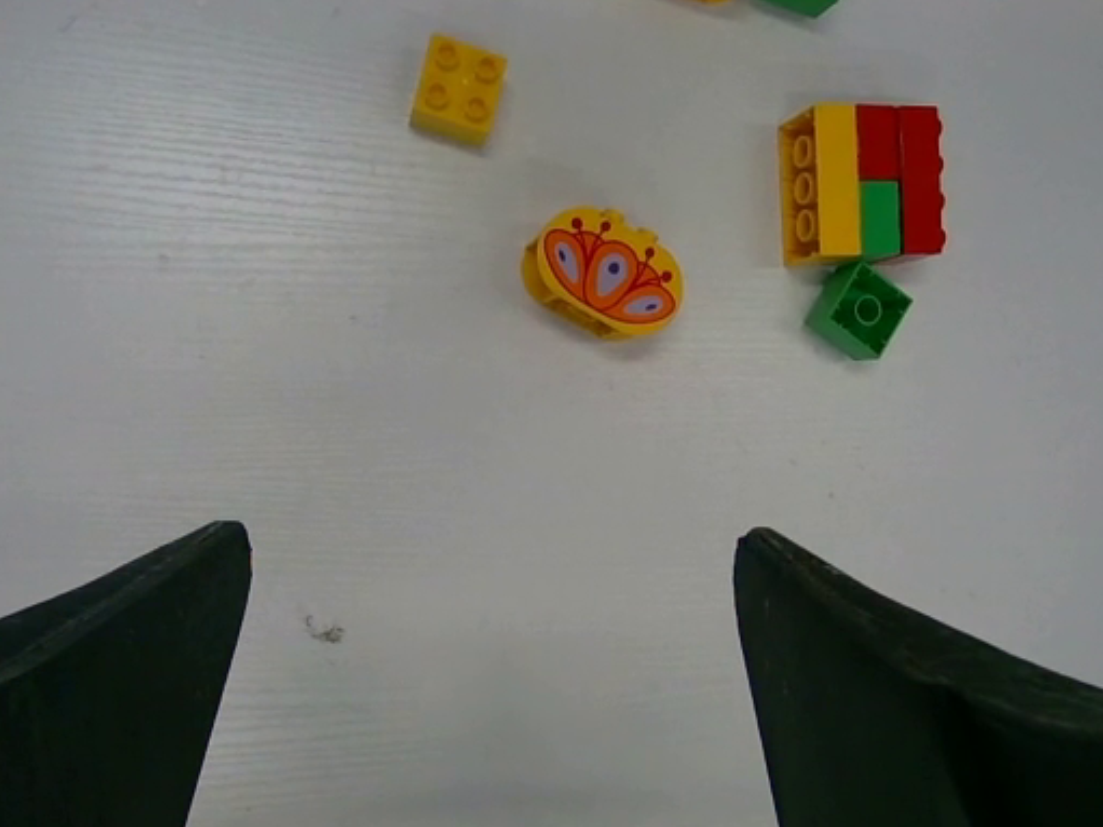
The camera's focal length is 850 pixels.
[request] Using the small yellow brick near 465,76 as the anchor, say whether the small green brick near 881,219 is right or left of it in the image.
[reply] Right
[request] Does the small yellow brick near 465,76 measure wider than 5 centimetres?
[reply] No
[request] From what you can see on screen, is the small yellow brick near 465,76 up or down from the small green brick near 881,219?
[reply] Up
